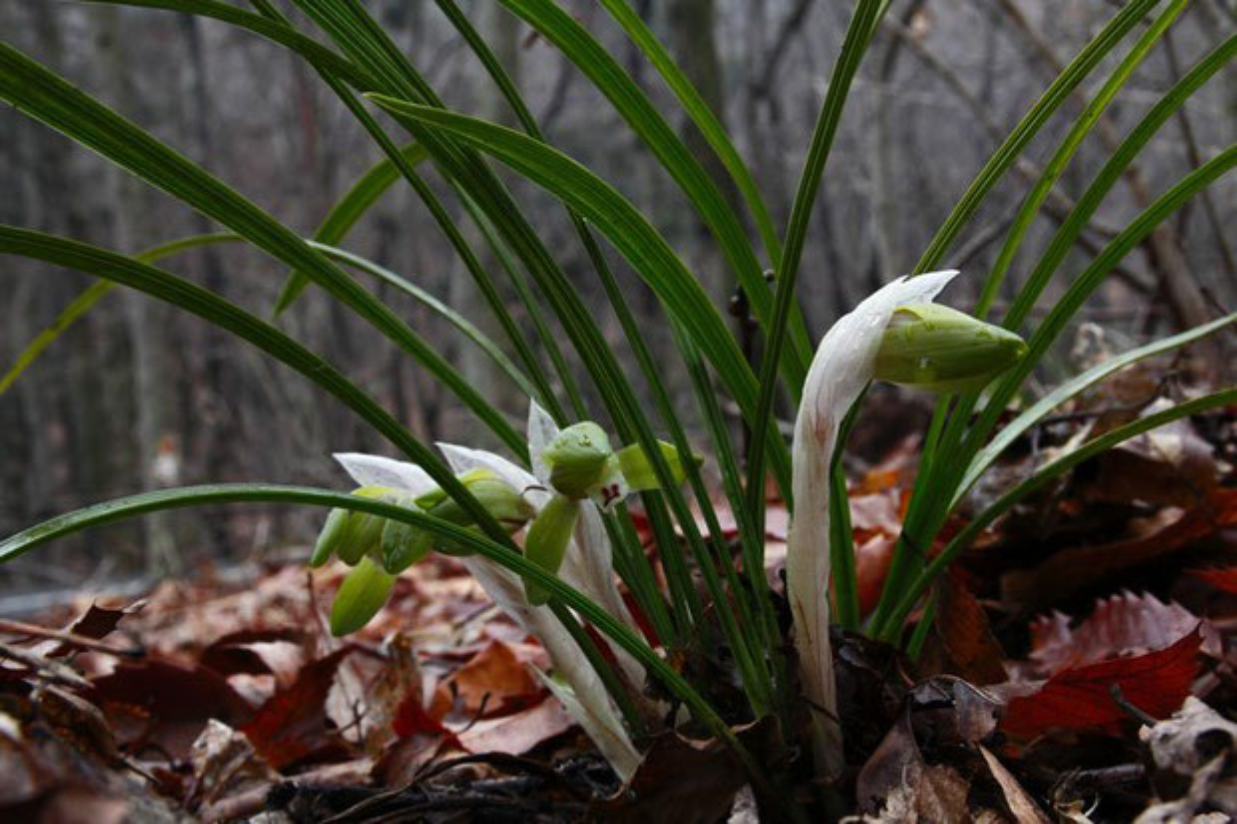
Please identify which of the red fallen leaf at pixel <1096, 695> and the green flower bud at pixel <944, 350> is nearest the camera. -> green flower bud
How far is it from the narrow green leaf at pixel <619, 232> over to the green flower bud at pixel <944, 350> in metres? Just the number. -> 0.078
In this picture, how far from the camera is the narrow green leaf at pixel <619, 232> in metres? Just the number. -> 0.359
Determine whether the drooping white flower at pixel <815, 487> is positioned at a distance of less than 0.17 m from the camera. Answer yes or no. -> no
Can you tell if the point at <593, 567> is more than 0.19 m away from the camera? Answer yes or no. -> yes
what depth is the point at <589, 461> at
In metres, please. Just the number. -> 0.347
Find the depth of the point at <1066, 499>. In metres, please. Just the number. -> 0.537
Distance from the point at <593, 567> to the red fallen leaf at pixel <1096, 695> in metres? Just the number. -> 0.127
